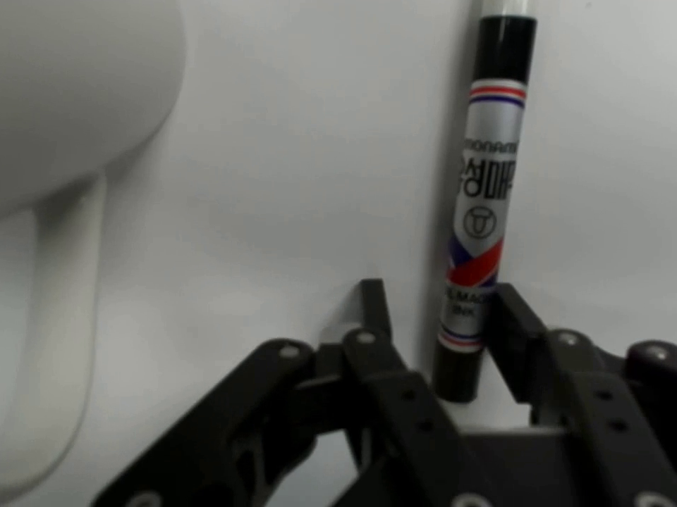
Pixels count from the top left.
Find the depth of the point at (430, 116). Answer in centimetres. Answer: Its depth is about 15.5 cm.
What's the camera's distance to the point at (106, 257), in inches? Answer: Around 6.6 in.
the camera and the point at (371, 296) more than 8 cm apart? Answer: yes
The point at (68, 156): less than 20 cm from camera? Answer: yes
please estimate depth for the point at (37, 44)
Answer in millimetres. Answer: Around 66 mm.
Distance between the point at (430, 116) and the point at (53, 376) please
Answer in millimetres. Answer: I get 118 mm.
